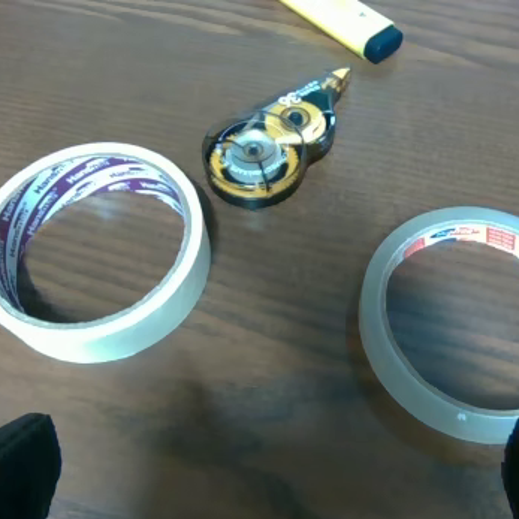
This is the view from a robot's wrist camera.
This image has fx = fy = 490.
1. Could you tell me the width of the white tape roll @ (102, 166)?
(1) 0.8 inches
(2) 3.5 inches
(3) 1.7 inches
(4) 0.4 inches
2
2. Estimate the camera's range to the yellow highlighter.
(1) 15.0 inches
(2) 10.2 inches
2
